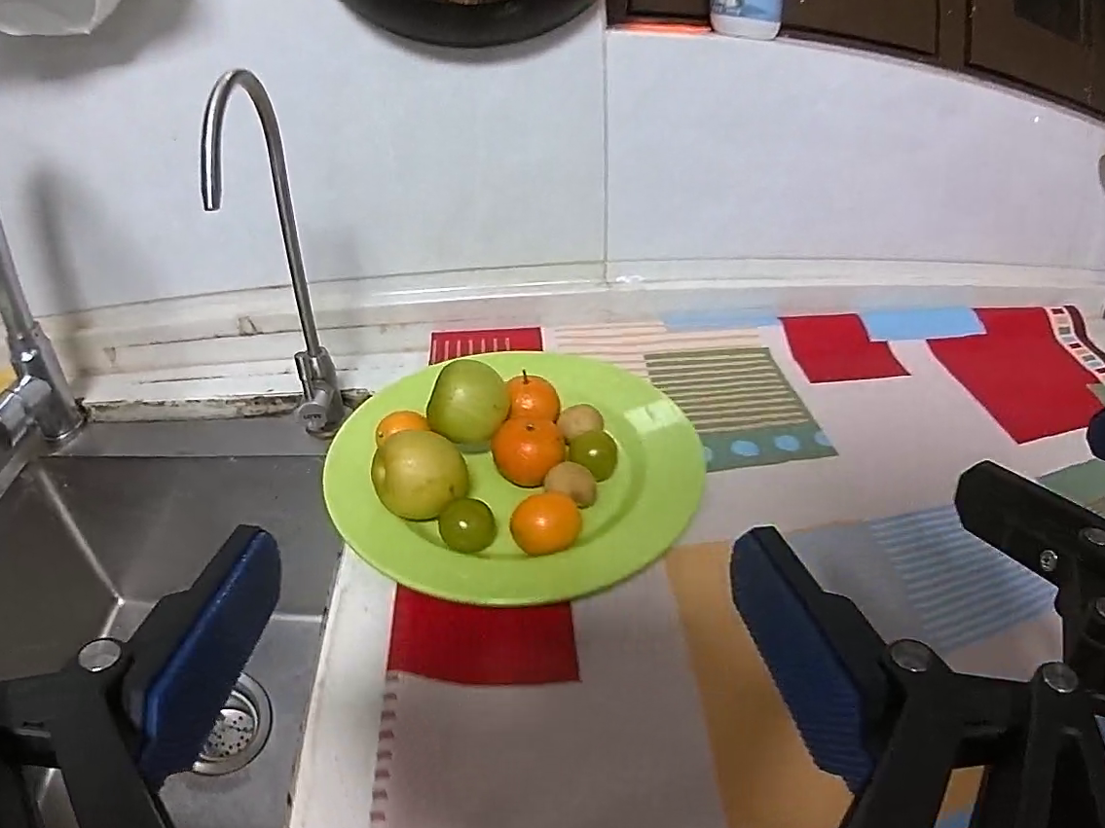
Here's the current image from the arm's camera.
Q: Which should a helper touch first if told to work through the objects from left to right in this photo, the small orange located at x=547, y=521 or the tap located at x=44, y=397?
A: the tap
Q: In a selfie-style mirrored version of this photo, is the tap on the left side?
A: no
